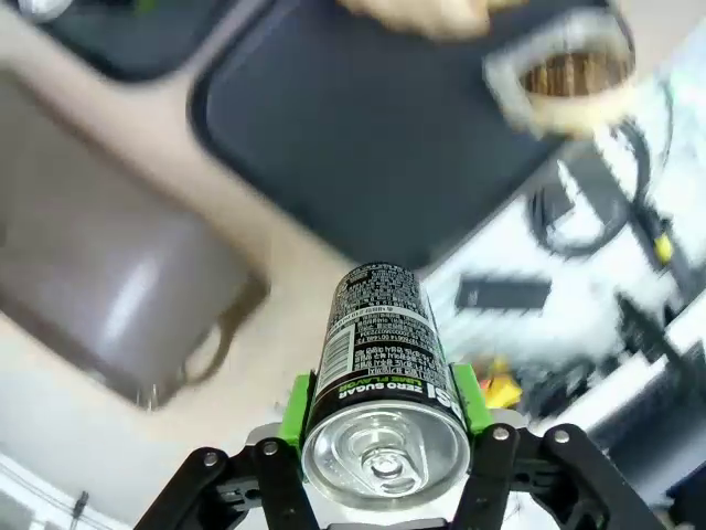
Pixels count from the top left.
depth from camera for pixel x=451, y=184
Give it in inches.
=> 13.3
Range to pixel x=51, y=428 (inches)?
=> 20.9
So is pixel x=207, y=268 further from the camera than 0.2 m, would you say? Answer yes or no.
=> Yes.
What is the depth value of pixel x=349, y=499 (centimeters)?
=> 12.4
